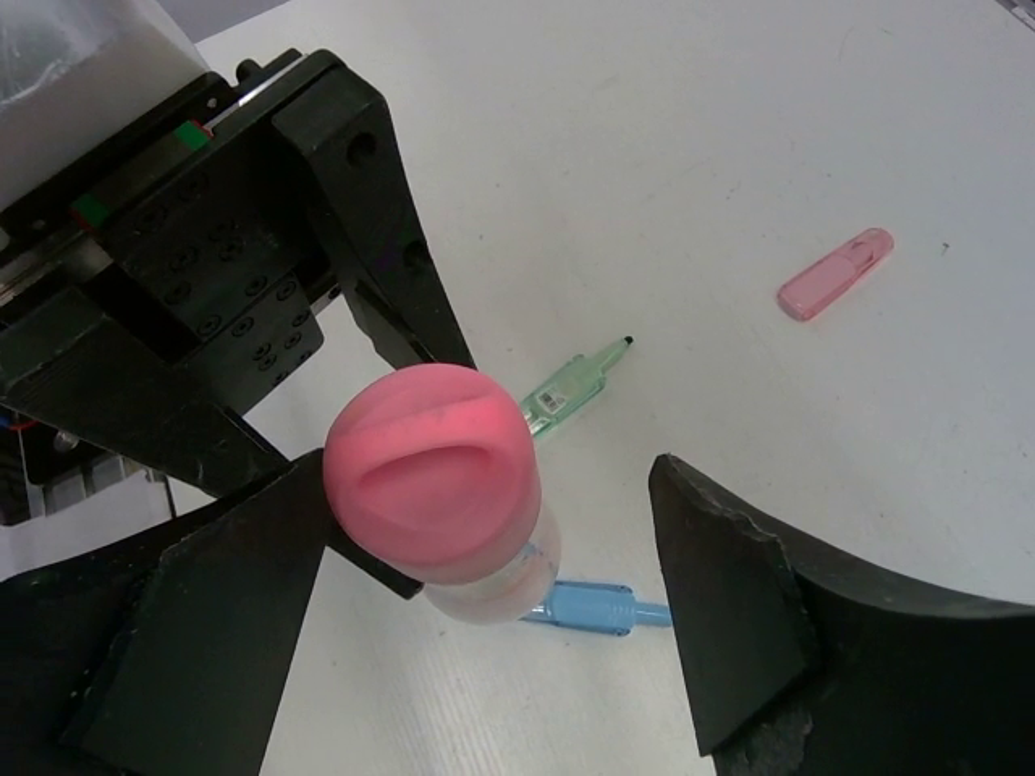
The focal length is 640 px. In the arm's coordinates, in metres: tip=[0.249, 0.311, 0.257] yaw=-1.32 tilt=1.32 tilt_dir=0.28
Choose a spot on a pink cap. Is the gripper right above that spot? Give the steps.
Pink cap: pixel (435, 485)
Going straight down, the gripper lands at: (491, 467)
Offset right in the picture ≈ -0.005 m
Offset up in the picture ≈ -0.013 m
Picture right, in the arm's axes = (cos(yaw), sin(yaw)) = (cos(-1.32), sin(-1.32)) = (0.248, -0.969)
Picture up, in the arm's axes = (-sin(yaw), cos(yaw)) = (0.969, 0.248)
Move = offset right · picture right + offset up · picture up = -0.005 · (0.248, -0.969) + (-0.013) · (0.969, 0.248) = (-0.014, 0.002) m
Goal = tip + move = (0.249, 0.311) + (-0.014, 0.002) = (0.235, 0.313) m
Length of the move = √((-0.014)² + 0.002²) = 0.014 m
Lined up (within 0.02 m)? 0.014 < 0.02, so yes
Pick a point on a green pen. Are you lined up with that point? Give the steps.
Green pen: pixel (566, 388)
Going straight down, the gripper lands at: (491, 467)
Offset right in the picture ≈ 0.009 m
Offset up in the picture ≈ 0.123 m
Picture right, in the arm's axes = (cos(yaw), sin(yaw)) = (cos(-1.32), sin(-1.32)) = (0.248, -0.969)
Picture up, in the arm's axes = (-sin(yaw), cos(yaw)) = (0.969, 0.248)
Move = offset right · picture right + offset up · picture up = 0.009 · (0.248, -0.969) + 0.123 · (0.969, 0.248) = (0.121, 0.022) m
Goal = tip + move = (0.249, 0.311) + (0.121, 0.022) = (0.370, 0.333) m
Length of the move = √(0.121² + 0.022²) = 0.123 m
Lined up (within 0.02 m)? 0.123 ≥ 0.02, so no
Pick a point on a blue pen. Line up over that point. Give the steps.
Blue pen: pixel (599, 608)
Going straight down, the gripper lands at: (491, 467)
Offset right in the picture ≈ 0.023 m
Offset up in the picture ≈ -0.009 m
Picture right, in the arm's axes = (cos(yaw), sin(yaw)) = (cos(-1.32), sin(-1.32)) = (0.248, -0.969)
Picture up, in the arm's axes = (-sin(yaw), cos(yaw)) = (0.969, 0.248)
Move = offset right · picture right + offset up · picture up = 0.023 · (0.248, -0.969) + (-0.009) · (0.969, 0.248) = (-0.003, -0.025) m
Goal = tip + move = (0.249, 0.311) + (-0.003, -0.025) = (0.246, 0.286) m
Length of the move = √((-0.003)² + (-0.025)²) = 0.025 m
Lined up before the move (within 0.02 m)? 0.025 ≥ 0.02, so no
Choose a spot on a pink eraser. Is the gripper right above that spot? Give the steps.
Pink eraser: pixel (833, 274)
Going straight down, the gripper lands at: (491, 467)
Offset right in the picture ≈ 0.180 m
Offset up in the picture ≈ 0.192 m
Picture right, in the arm's axes = (cos(yaw), sin(yaw)) = (cos(-1.32), sin(-1.32)) = (0.248, -0.969)
Picture up, in the arm's axes = (-sin(yaw), cos(yaw)) = (0.969, 0.248)
Move = offset right · picture right + offset up · picture up = 0.180 · (0.248, -0.969) + 0.192 · (0.969, 0.248) = (0.231, -0.127) m
Goal = tip + move = (0.249, 0.311) + (0.231, -0.127) = (0.480, 0.184) m
Length of the move = √(0.231² + (-0.127)²) = 0.264 m
Lined up (within 0.02 m)? 0.264 ≥ 0.02, so no
